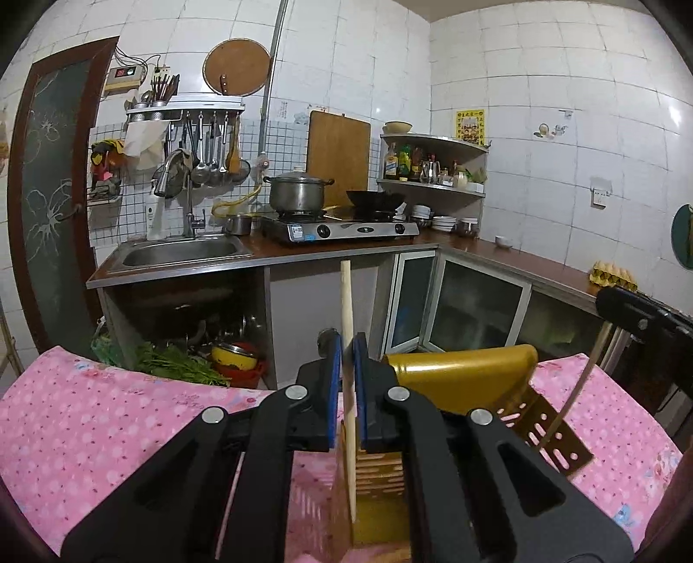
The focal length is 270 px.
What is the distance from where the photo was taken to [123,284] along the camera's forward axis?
64.8 cm

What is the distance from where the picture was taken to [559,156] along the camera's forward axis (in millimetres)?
1112

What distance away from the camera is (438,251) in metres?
1.349

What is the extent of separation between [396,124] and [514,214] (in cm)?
97.1

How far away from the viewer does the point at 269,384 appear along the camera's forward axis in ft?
3.550

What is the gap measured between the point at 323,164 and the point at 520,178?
125.9 cm

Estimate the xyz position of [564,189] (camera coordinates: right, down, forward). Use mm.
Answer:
(1305, -521, 1139)

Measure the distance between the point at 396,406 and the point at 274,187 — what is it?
3.726 ft

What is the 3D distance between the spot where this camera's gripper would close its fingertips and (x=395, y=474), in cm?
12.2

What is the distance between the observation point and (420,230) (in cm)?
170.2

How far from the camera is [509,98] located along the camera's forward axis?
1270mm

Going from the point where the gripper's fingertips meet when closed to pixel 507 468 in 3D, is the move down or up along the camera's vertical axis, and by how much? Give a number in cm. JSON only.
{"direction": "down", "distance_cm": 1.7}

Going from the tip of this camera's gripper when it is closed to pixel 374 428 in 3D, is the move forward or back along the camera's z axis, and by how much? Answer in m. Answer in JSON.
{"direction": "back", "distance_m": 0.064}

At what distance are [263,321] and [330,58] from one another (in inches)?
61.38

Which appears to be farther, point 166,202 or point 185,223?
point 185,223

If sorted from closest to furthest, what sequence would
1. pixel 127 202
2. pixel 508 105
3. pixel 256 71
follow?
pixel 127 202 → pixel 256 71 → pixel 508 105

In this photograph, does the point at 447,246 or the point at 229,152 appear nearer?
the point at 229,152

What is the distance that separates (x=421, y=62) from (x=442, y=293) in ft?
6.157

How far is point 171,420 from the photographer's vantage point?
0.219 m

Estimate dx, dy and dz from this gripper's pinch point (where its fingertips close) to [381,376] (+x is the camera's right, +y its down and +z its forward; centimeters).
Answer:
(1.2, 0.0, -4.2)

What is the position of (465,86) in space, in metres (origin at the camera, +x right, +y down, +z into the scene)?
(0.907, -1.445, 1.510)

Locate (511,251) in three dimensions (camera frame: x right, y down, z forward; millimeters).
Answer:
(974, -143, 1363)

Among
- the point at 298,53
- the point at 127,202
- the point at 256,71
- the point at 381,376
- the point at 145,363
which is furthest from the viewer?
the point at 298,53

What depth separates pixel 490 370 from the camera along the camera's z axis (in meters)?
0.132

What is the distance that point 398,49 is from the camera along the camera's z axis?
147.4 cm

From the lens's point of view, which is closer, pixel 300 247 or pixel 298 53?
pixel 300 247

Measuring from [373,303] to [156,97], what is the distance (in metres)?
1.491
